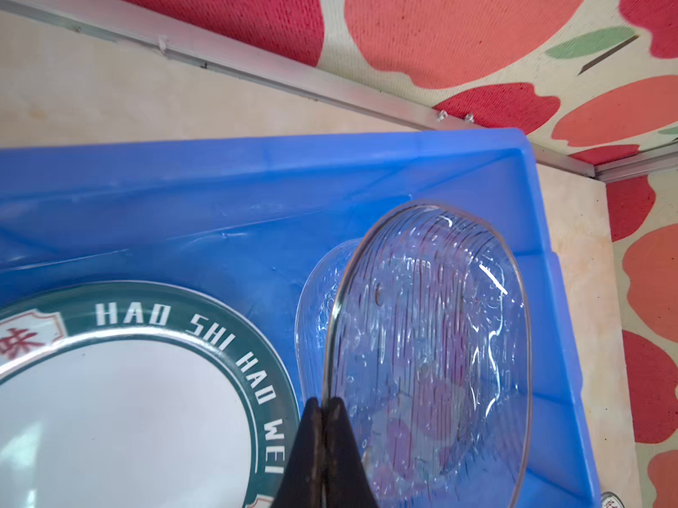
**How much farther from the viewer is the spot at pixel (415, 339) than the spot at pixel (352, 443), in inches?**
2.4 in

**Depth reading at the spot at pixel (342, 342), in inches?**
4.1 in

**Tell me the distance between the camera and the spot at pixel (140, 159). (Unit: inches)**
3.0 in

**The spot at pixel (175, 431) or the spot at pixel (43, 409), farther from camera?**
The spot at pixel (175, 431)

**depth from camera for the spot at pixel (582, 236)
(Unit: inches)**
18.1 in

